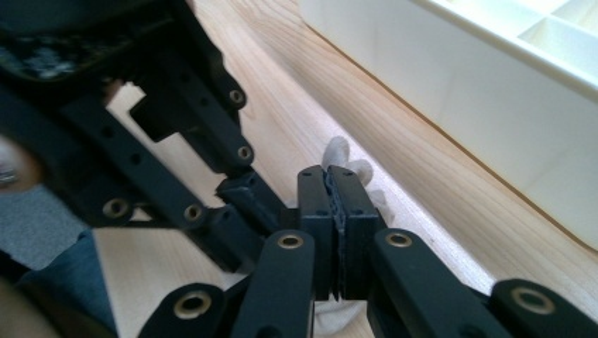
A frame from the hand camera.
> Distance between the surface at x=519, y=266 and the surface at x=413, y=65 please
[inches] Answer in JSON.
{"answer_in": 4.6}
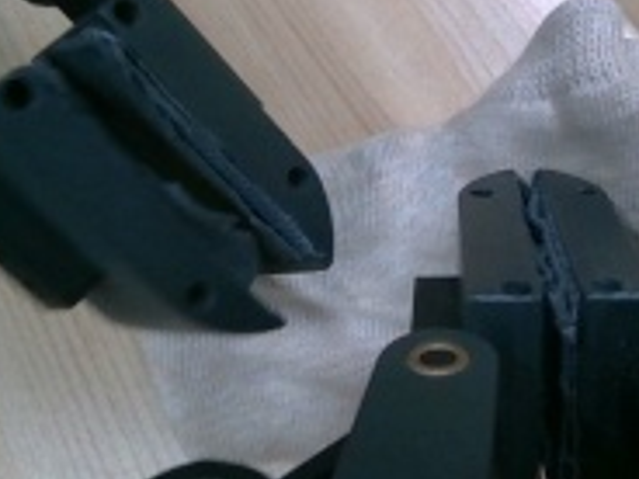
> Distance between the surface at x=487, y=216 and the surface at x=546, y=209 please
[inches] Answer in JSON.
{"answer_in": 0.3}
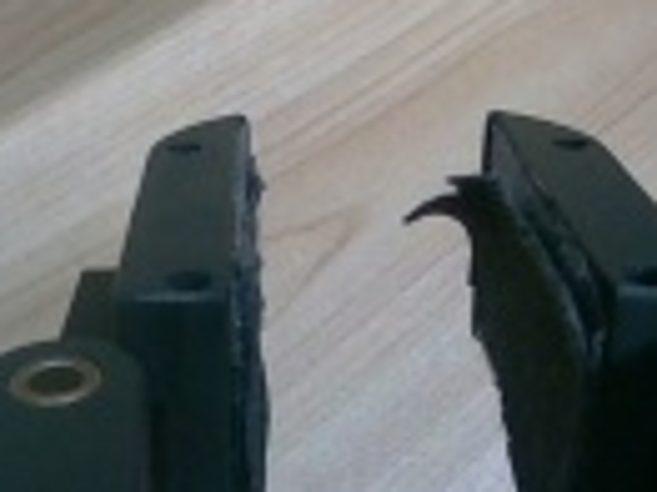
> Distance between the surface at x=428, y=449 and the surface at x=293, y=203 please
[inches] Answer in JSON.
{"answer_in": 1.8}
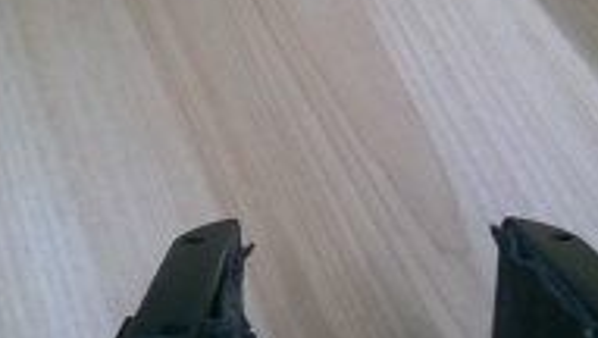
> Distance between the surface at x=4, y=10 and the surface at x=54, y=1 please
[inches] Answer in JSON.
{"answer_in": 0.5}
